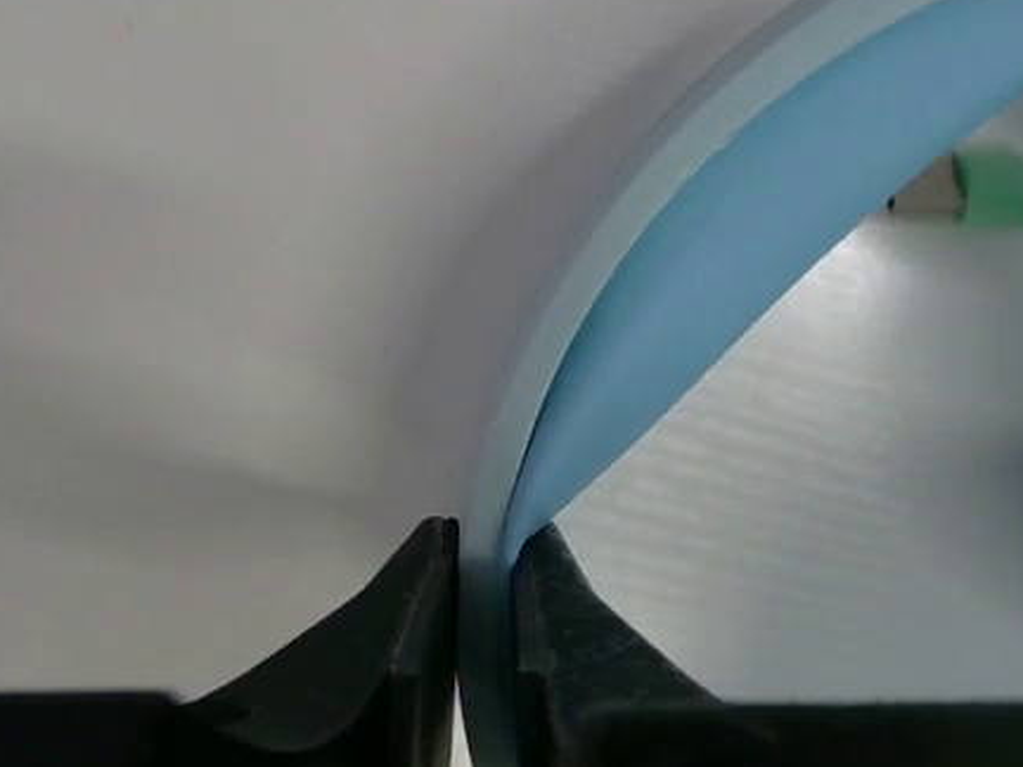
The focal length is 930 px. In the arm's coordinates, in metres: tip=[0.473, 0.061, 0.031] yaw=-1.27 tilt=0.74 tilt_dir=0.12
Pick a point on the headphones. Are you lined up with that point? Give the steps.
Headphones: at (860, 84)
Spot straight below the gripper: (486, 535)
Error right in the image ≈ 0.039 m
Error up in the image ≈ 0.062 m
Image right, in the arm's axes = (cos(yaw), sin(yaw)) = (cos(-1.27), sin(-1.27)) = (0.296, -0.955)
Image up, in the arm's axes = (-sin(yaw), cos(yaw)) = (0.955, 0.296)
Move = error right · image right + error up · image up = 0.039 · (0.296, -0.955) + 0.062 · (0.955, 0.296) = (0.071, -0.019) m
New position = tip + move = (0.473, 0.061) + (0.071, -0.019) = (0.544, 0.042) m
Length of the move = √(0.071² + (-0.019)²) = 0.073 m
Lined up (within 0.02 m)? 0.073 ≥ 0.02, so no
